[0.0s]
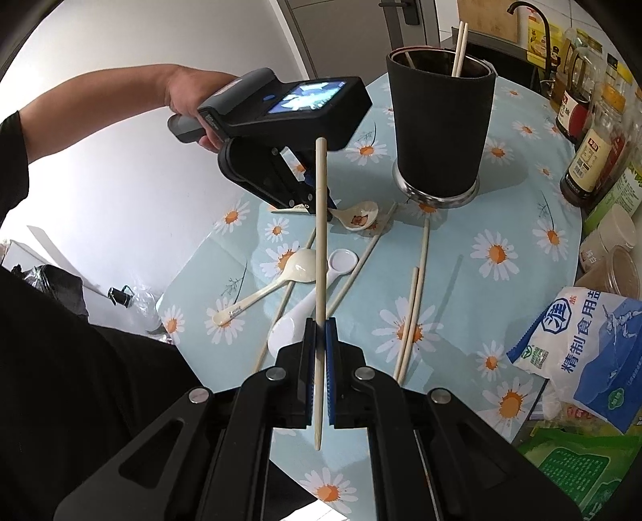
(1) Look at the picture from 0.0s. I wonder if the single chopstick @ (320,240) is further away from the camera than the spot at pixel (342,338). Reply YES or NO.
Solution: NO
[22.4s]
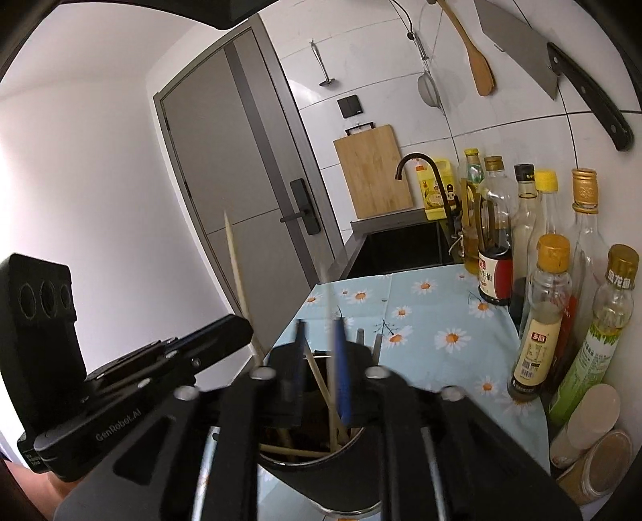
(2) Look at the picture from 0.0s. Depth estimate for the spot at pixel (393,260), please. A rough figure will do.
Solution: Approximately 252 mm.
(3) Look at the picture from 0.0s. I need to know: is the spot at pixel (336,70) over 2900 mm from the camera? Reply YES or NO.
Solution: NO
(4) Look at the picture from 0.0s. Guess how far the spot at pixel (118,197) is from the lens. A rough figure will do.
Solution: It's about 915 mm away.
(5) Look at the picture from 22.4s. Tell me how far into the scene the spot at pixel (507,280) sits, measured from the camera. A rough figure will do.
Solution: Approximately 327 mm.
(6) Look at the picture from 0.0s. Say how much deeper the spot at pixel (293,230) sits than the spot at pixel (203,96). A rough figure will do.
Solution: The spot at pixel (293,230) is 147 mm farther back.
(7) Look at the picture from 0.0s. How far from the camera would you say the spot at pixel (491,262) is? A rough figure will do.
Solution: 217 mm from the camera.
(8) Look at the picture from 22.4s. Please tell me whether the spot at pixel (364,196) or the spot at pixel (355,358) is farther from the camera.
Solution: It's the spot at pixel (364,196).
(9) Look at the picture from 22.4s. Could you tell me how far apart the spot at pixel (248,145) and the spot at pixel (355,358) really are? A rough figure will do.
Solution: Approximately 1275 mm.
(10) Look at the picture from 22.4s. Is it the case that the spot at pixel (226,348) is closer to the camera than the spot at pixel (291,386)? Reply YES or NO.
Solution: NO
